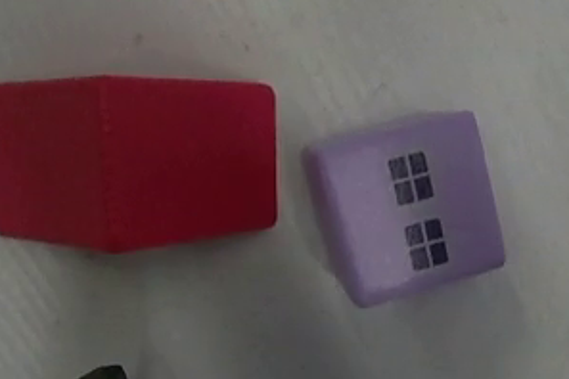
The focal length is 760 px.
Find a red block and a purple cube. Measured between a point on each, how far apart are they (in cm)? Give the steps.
Red block: pixel (113, 165), depth ≈ 12.5 cm
Purple cube: pixel (403, 200), depth ≈ 13.5 cm
Gap in the image plane ≈ 4.9 cm
Depth gap = 13.5 − 12.5 = 1.0 cm
Total distance = √(gap in the image plane² + depth gap²) = √(4.9² + 1.0²) = 5.0 cm
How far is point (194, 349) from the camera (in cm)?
16.2
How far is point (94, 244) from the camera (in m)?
0.130
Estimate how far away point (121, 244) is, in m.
0.129
